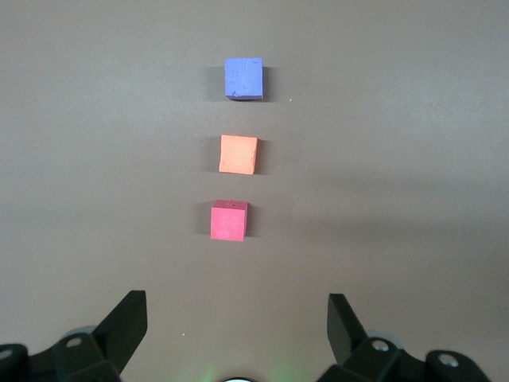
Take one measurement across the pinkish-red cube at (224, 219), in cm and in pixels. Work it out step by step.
Real size ≈ 6.3 cm
Edge pixels: (211, 219), (247, 221)
Apparent size = √((247 - 211)² + (221 - 219)²) = 36 px
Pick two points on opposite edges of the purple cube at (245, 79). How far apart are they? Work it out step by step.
Real size ≈ 6.2 cm
Edge pixels: (224, 79), (262, 79)
Apparent size = 262 - 224 = 38 px
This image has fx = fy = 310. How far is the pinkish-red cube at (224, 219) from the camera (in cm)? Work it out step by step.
Distance from the camera = focal length × real size / apparent size = 310 × 6.3 / 36 = 54.2 cm
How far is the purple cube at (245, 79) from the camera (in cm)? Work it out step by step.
Distance from the camera = focal length × real size / apparent size = 310 × 6.2 / 38 = 50.6 cm
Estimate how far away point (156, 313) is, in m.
0.65
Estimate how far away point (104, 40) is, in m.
0.55
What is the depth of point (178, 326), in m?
0.66
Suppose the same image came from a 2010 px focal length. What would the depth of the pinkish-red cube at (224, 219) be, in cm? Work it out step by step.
Distance from the camera = focal length × real size / apparent size = 2010 × 6.3 / 36 = 351.8 cm
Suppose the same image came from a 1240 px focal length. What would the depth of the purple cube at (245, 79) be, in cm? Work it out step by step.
Distance from the camera = focal length × real size / apparent size = 1240 × 6.2 / 38 = 202.3 cm
